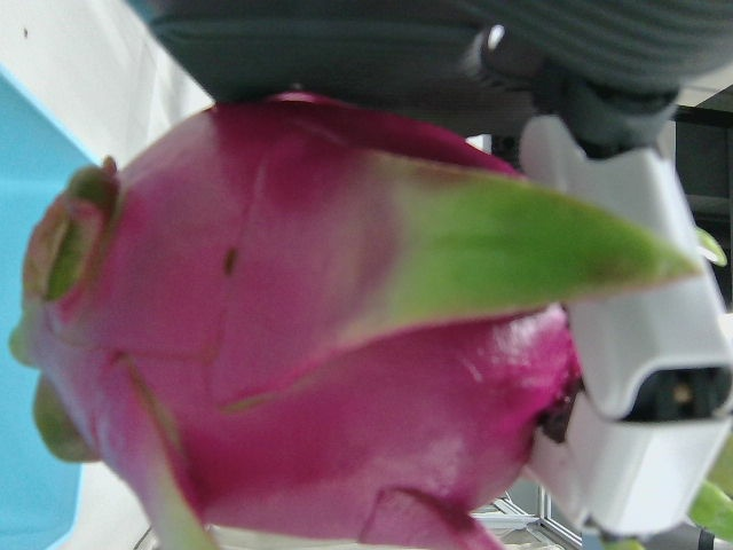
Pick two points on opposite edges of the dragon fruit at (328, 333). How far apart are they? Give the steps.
True size ≈ 9.0 cm
Edges: (92, 167), (520, 469)
Size in pixels = √((520 − 92)² + (469 − 167)²) = 524 px
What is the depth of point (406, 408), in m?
0.082
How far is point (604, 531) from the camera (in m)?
0.086
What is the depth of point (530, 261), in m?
0.070
